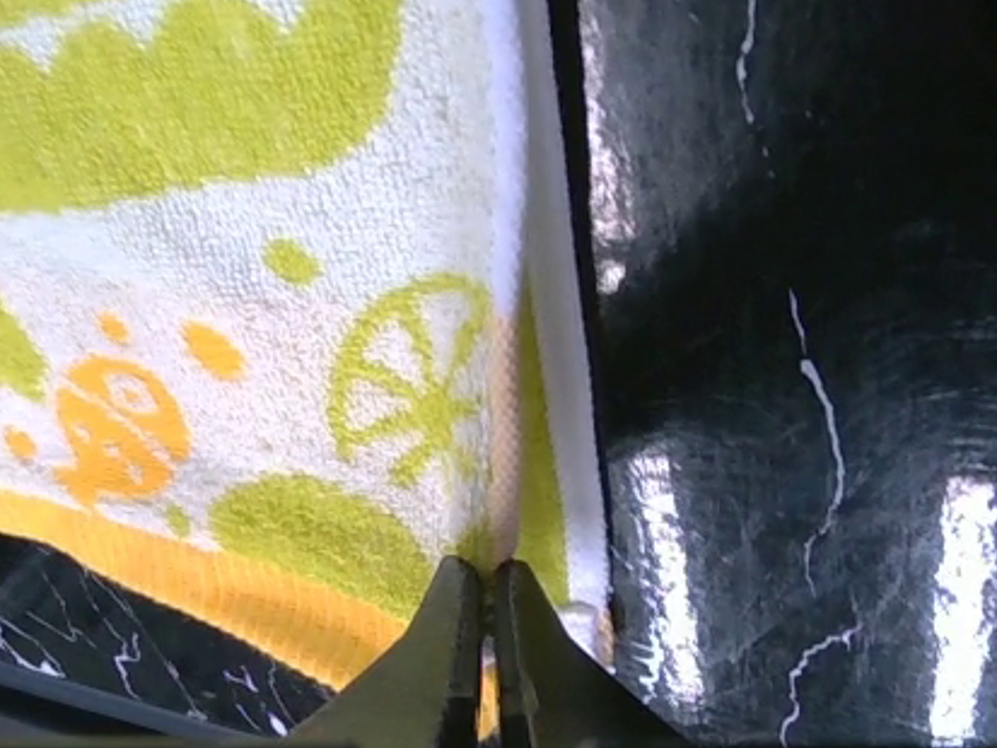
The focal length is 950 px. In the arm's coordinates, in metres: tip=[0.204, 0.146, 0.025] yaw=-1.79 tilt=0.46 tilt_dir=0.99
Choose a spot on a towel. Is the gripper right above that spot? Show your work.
Towel: at (143, 228)
Going straight down, the gripper lands at: (508, 547)
Offset right in the image ≈ -0.064 m
Offset up in the image ≈ 0.043 m
Image right, in the arm's axes = (cos(yaw), sin(yaw)) = (cos(-1.79), sin(-1.79)) = (-0.217, -0.976)
Image up, in the arm's axes = (-sin(yaw), cos(yaw)) = (0.976, -0.217)
Move = offset right · image right + offset up · image up = -0.064 · (-0.217, -0.976) + 0.043 · (0.976, -0.217) = (0.056, 0.053) m
New position = tip + move = (0.204, 0.146) + (0.056, 0.053) = (0.260, 0.199) m
Length of the move = √(0.056² + 0.053²) = 0.077 m
Lined up (within 0.02 m)? 0.077 ≥ 0.02, so no
